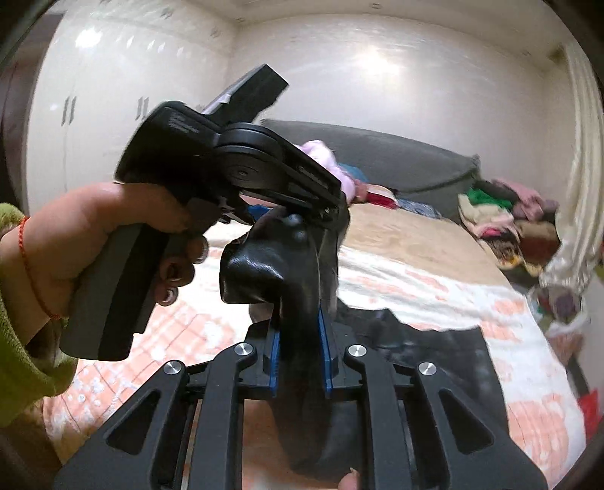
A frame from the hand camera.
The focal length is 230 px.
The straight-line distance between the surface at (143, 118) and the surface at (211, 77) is 1.08 metres.
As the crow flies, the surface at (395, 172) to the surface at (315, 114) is 1.02 metres.
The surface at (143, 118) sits 1.56 metres from the camera.
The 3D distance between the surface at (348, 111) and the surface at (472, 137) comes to 1.24 metres.
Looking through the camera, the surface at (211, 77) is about 2.09 metres away.
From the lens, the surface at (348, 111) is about 1.96 metres away.
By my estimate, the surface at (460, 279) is 0.61 metres from the camera.
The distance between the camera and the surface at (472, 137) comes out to 1.54 metres.
